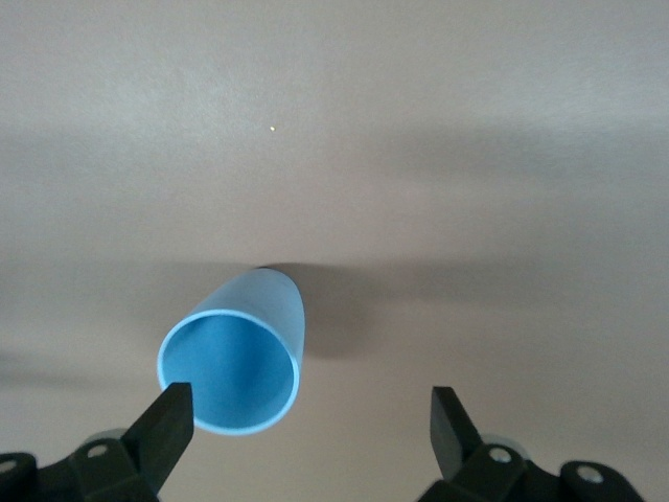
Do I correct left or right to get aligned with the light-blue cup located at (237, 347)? left
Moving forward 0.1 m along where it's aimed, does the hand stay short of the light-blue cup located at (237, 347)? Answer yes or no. yes
